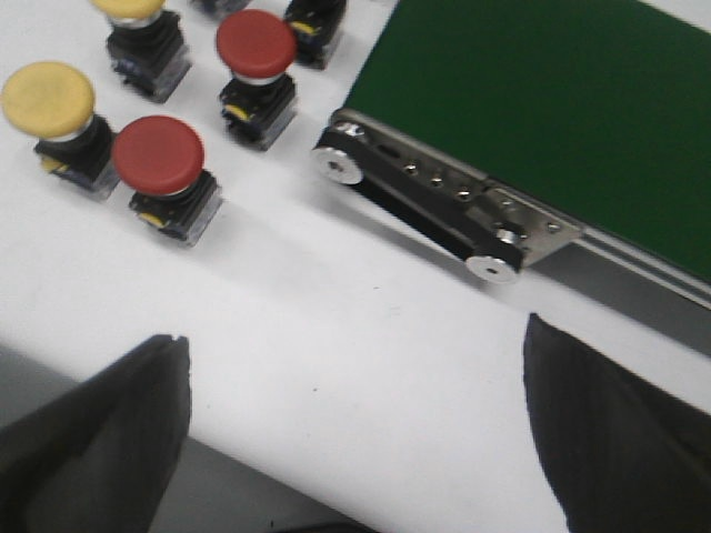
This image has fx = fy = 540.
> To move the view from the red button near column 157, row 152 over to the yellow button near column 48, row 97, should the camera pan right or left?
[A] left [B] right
A
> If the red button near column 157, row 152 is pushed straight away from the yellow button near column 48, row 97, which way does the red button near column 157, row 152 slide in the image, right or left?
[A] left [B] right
B
